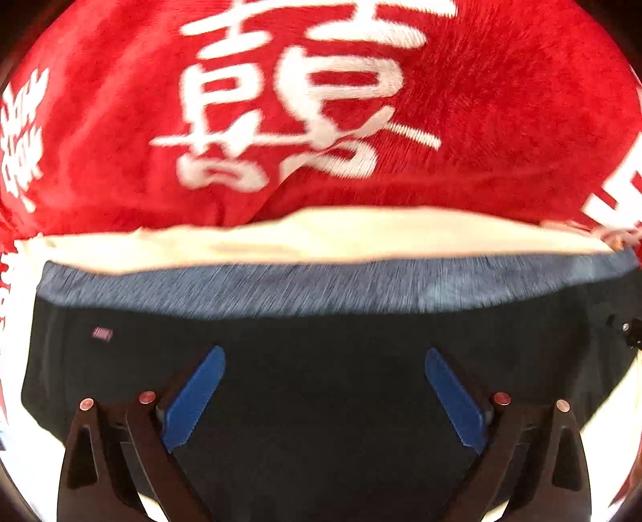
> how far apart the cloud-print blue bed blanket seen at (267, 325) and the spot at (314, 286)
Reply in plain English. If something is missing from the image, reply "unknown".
unknown
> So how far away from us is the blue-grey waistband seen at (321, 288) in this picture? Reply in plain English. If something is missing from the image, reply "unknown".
Approximately 170 millimeters.
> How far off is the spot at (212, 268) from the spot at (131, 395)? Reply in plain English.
Roughly 130 millimeters.
